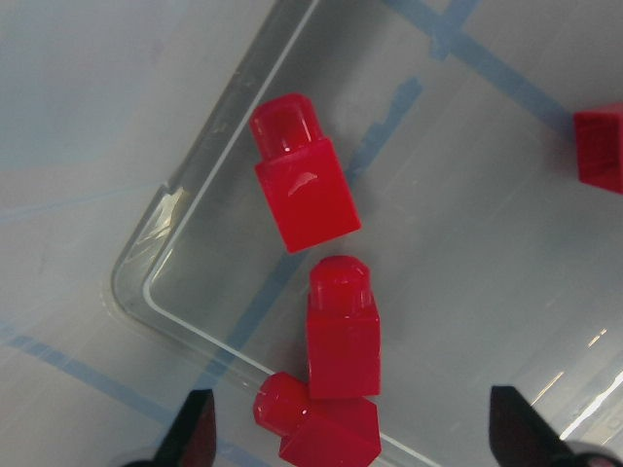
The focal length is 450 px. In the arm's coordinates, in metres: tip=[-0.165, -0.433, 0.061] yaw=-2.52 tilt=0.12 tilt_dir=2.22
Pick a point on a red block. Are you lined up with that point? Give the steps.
Red block: pixel (343, 327)
Where the gripper would land: (343, 350)
Offset right in the picture ≈ 0.000 m
Offset up in the picture ≈ 0.010 m
Picture right, in the arm's axes = (cos(yaw), sin(yaw)) = (cos(-2.52), sin(-2.52)) = (-0.813, -0.582)
Picture up, in the arm's axes = (-sin(yaw), cos(yaw)) = (0.582, -0.813)
Move = offset right · picture right + offset up · picture up = 0.000 · (-0.813, -0.582) + 0.010 · (0.582, -0.813) = (0.006, -0.008) m
New position = tip + move = (-0.165, -0.433) + (0.006, -0.008) = (-0.159, -0.441) m
Length of the move = √(0.006² + (-0.008)²) = 0.010 m
Lined up (within 0.02 m)? 0.010 < 0.02, so yes
